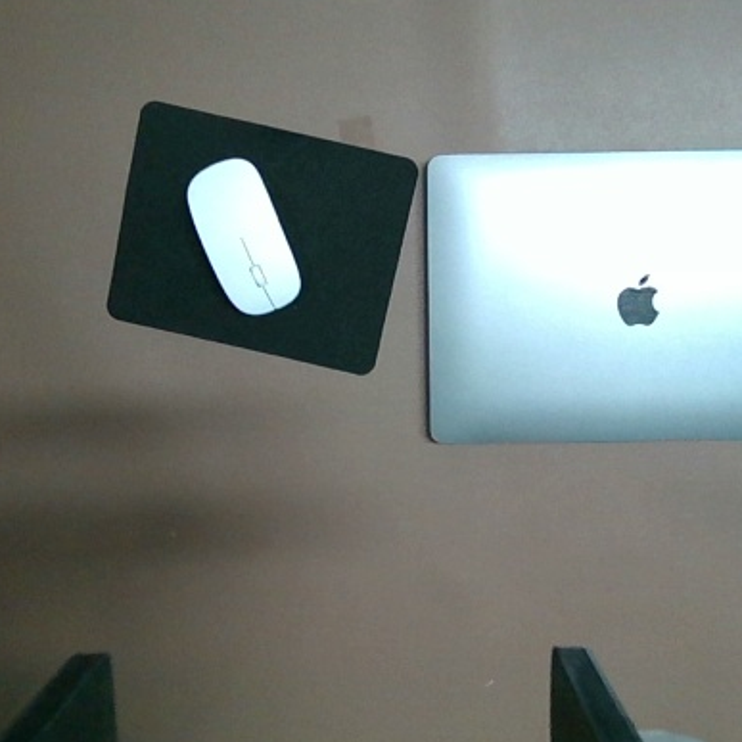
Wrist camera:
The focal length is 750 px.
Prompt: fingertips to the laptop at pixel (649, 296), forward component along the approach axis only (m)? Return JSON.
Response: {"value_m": 0.39}

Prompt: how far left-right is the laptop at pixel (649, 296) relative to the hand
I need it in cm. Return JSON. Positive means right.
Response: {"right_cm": 20}

